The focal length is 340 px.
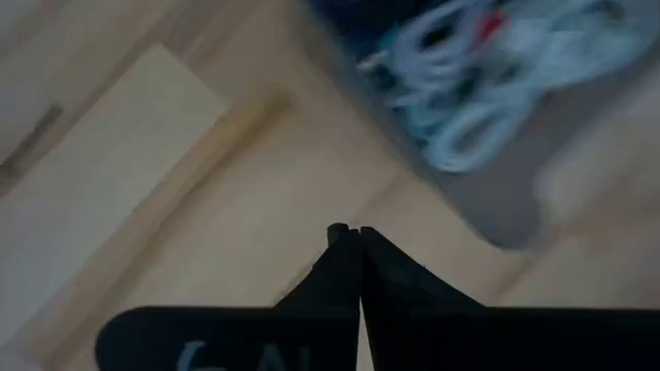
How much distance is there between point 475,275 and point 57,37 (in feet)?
0.895

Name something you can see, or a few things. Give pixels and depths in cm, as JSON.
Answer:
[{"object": "board", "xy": [113, 175], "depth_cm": 16.2}]

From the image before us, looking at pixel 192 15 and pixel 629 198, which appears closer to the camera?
pixel 192 15

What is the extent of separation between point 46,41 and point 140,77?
37mm

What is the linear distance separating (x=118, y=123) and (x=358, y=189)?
126mm

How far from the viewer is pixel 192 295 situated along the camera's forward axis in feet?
0.632

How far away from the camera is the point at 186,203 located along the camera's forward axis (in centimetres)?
17.4

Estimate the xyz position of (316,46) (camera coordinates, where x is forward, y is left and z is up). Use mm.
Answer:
(164, 8, 70)

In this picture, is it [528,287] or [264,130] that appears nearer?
[264,130]

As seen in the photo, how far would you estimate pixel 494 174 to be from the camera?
0.215 metres

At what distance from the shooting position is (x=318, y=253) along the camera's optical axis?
20.3cm

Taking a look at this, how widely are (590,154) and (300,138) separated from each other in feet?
0.662

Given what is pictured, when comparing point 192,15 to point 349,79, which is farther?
point 349,79

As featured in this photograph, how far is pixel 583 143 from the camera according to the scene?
224 mm

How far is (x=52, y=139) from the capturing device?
151 mm

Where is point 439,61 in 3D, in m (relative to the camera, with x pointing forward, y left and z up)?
(0.178, -0.057, 0.068)

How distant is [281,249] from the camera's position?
196 mm

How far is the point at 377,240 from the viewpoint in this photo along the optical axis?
3.68 inches
